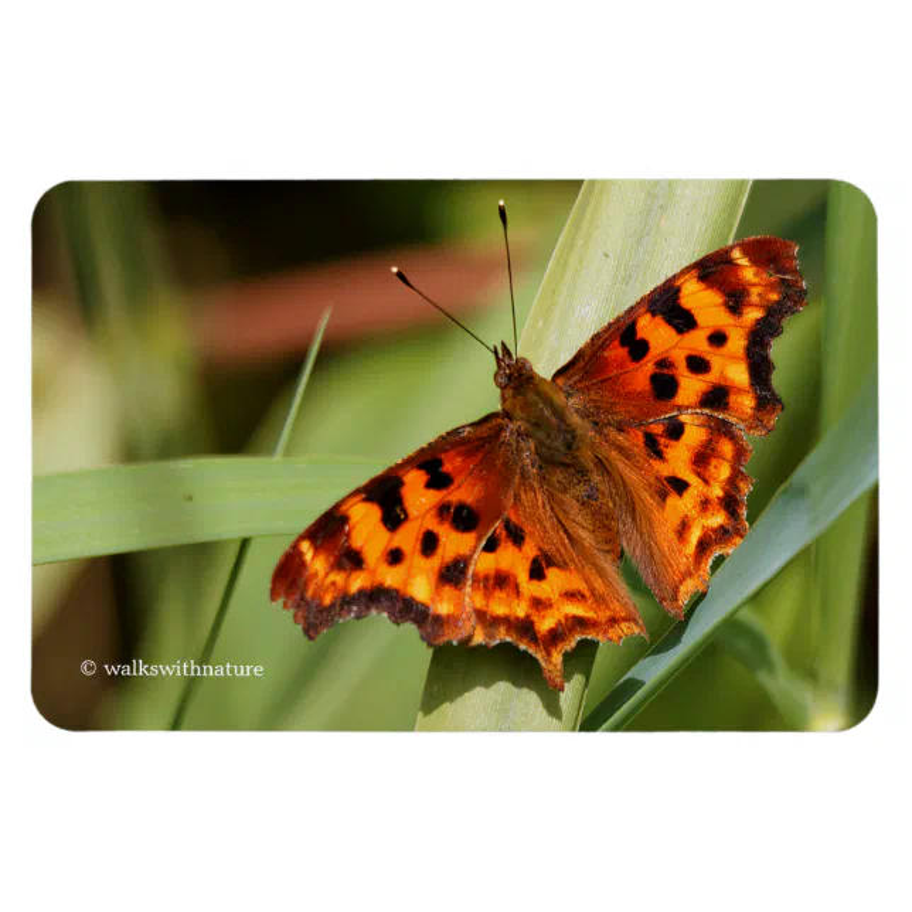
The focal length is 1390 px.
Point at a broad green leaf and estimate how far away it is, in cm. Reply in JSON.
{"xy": [761, 553], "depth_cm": 11.6}
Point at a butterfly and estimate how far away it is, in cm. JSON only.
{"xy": [570, 477], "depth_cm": 11.5}
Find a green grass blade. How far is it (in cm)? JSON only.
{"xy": [554, 330], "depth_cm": 11.9}
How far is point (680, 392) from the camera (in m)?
0.116
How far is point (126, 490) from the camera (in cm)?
12.0
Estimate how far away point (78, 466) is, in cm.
12.4
